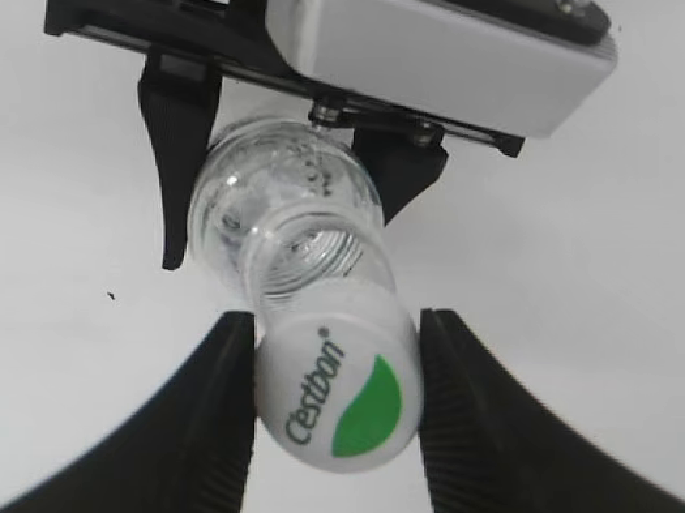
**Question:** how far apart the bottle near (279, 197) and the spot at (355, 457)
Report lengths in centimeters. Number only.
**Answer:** 8

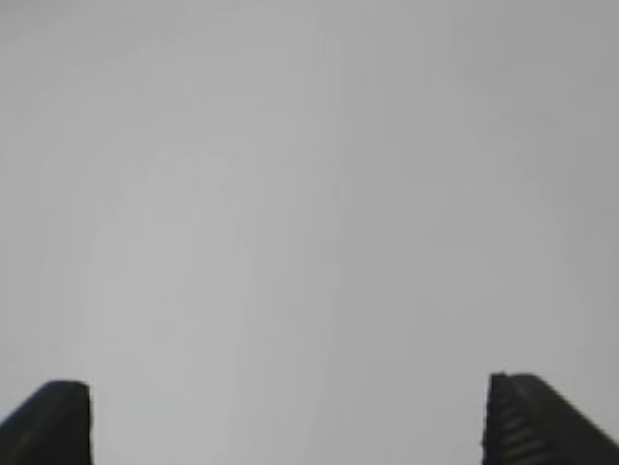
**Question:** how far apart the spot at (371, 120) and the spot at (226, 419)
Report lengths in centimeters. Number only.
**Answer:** 20

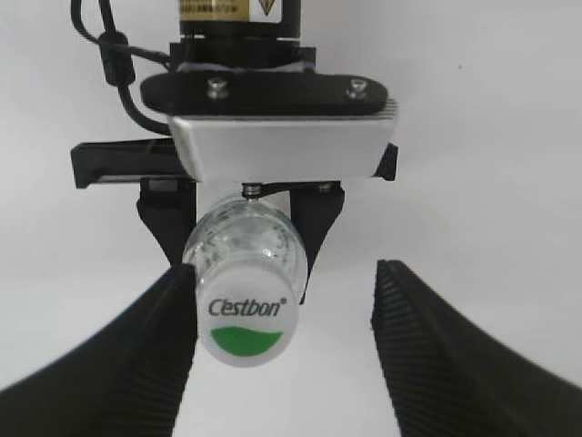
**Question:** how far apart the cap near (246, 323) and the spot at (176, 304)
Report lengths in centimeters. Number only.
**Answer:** 4

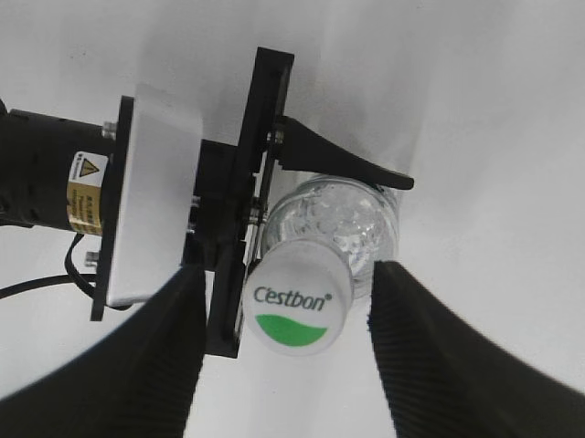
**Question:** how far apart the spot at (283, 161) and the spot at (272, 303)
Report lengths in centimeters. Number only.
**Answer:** 9

